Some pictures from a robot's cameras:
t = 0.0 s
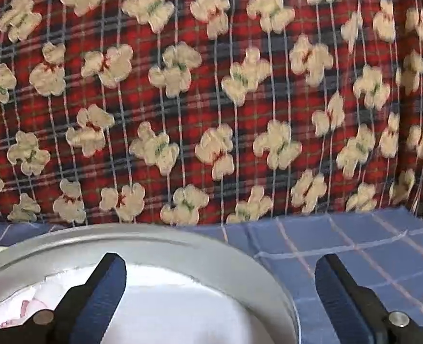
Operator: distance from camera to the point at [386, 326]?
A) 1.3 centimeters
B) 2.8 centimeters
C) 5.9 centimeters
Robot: C
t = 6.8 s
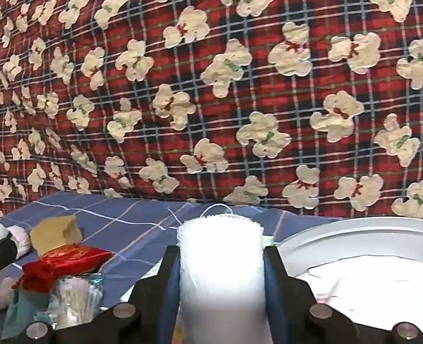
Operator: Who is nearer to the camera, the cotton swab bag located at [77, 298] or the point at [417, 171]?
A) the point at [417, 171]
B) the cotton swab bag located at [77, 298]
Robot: B
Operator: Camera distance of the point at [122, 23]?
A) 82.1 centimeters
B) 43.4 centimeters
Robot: B
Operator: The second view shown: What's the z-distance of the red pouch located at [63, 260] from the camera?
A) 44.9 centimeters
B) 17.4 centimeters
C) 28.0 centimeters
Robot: C
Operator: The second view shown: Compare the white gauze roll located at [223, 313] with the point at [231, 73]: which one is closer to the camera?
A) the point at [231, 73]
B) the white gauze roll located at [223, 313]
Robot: B
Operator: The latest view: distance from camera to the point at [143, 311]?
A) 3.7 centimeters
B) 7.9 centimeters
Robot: B
